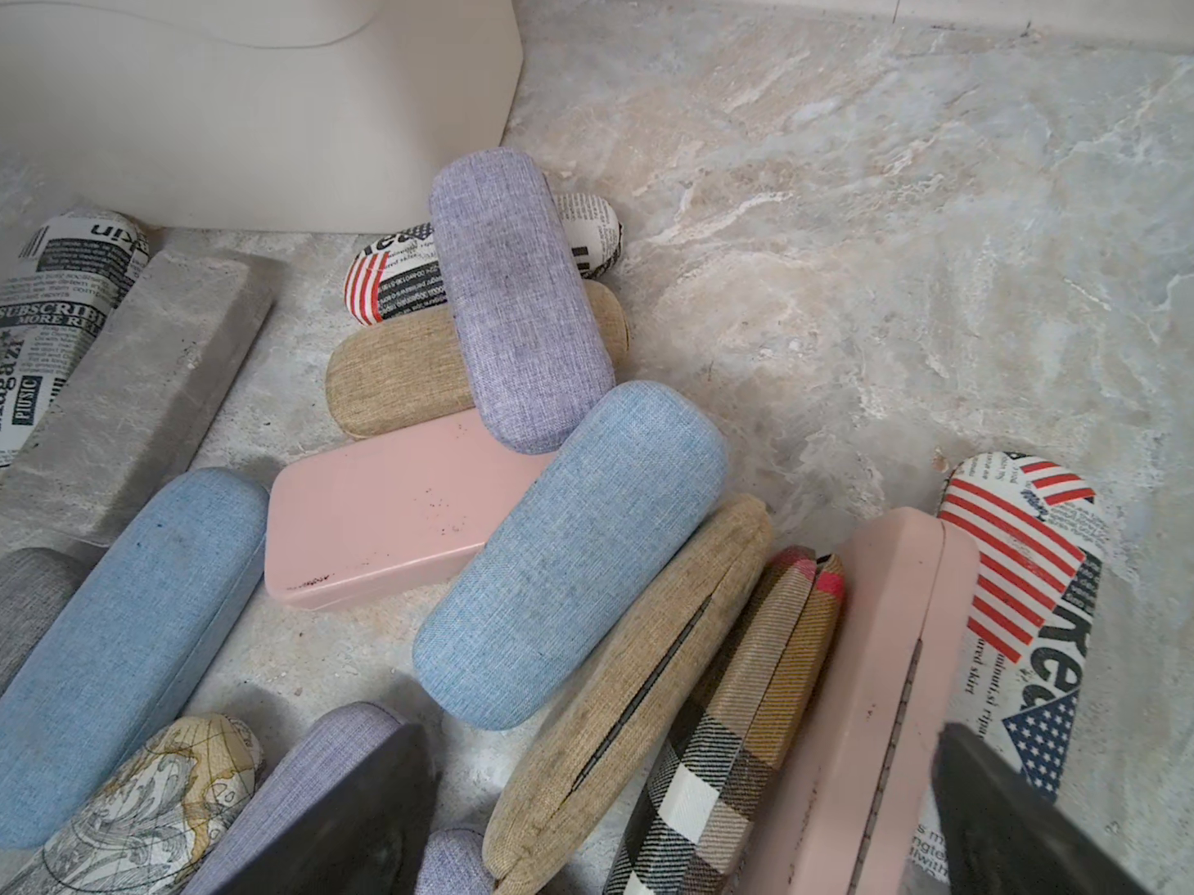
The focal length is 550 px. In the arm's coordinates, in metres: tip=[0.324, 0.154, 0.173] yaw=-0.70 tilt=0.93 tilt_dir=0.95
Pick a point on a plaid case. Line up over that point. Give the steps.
Plaid case: pixel (734, 729)
Spot straight below the gripper: (708, 738)
Error right in the image ≈ 0.009 m
Error up in the image ≈ 0.002 m
Image right, in the arm's axes = (cos(yaw), sin(yaw)) = (cos(-0.70), sin(-0.70)) = (0.765, -0.644)
Image up, in the arm's axes = (-sin(yaw), cos(yaw)) = (0.644, 0.765)
Move = error right · image right + error up · image up = 0.009 · (0.765, -0.644) + 0.002 · (0.644, 0.765) = (0.008, -0.004) m
Goal = tip + move = (0.324, 0.154) + (0.008, -0.004) = (0.332, 0.150) m
Length of the move = √(0.008² + (-0.004)²) = 0.009 m
Already lined up (within 0.02 m)? 0.009 < 0.02, so yes
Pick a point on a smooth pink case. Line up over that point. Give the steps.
Smooth pink case: pixel (385, 511)
Spot straight below the gripper: (708, 738)
Error right in the image ≈ -0.154 m
Error up in the image ≈ 0.088 m
Image right, in the arm's axes = (cos(yaw), sin(yaw)) = (cos(-0.70), sin(-0.70)) = (0.765, -0.644)
Image up, in the arm's axes = (-sin(yaw), cos(yaw)) = (0.644, 0.765)
Move = error right · image right + error up · image up = -0.154 · (0.765, -0.644) + 0.088 · (0.644, 0.765) = (-0.061, 0.166) m
Goal = tip + move = (0.324, 0.154) + (-0.061, 0.166) = (0.263, 0.320) m
Length of the move = √((-0.061)² + 0.166²) = 0.177 m
Already lined up (within 0.02 m)? 0.177 ≥ 0.02, so no
